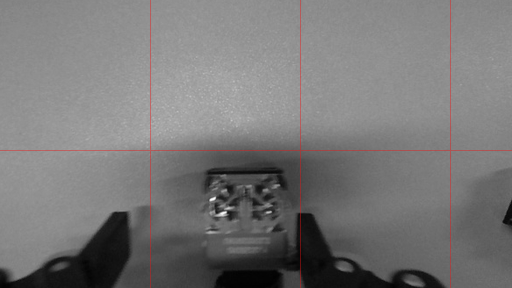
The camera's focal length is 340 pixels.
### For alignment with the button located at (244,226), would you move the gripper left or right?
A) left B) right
B

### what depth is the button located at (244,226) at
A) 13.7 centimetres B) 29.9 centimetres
A

